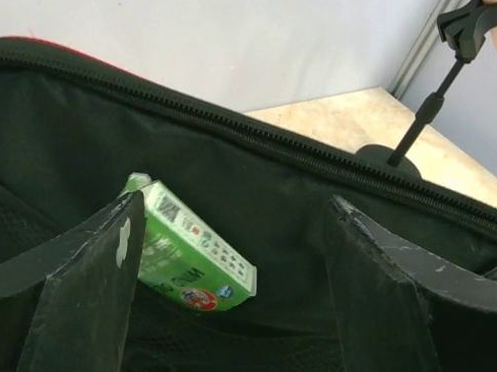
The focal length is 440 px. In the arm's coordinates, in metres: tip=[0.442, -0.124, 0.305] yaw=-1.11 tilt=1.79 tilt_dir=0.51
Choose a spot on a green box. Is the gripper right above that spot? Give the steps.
Green box: at (194, 268)
Where the gripper would land: (217, 244)
Error right in the image ≈ -0.006 m
Error up in the image ≈ -0.006 m
Image right, in the arm's axes = (cos(yaw), sin(yaw)) = (cos(-1.11), sin(-1.11)) = (0.445, -0.896)
Image up, in the arm's axes = (-sin(yaw), cos(yaw)) = (0.896, 0.445)
Move = error right · image right + error up · image up = -0.006 · (0.445, -0.896) + (-0.006) · (0.896, 0.445) = (-0.008, 0.003) m
Target = tip + move = (0.442, -0.124) + (-0.008, 0.003) = (0.434, -0.121) m
Length of the move = √((-0.008)² + 0.003²) = 0.009 m
Lined up (within 0.02 m)? 0.009 < 0.02, so yes
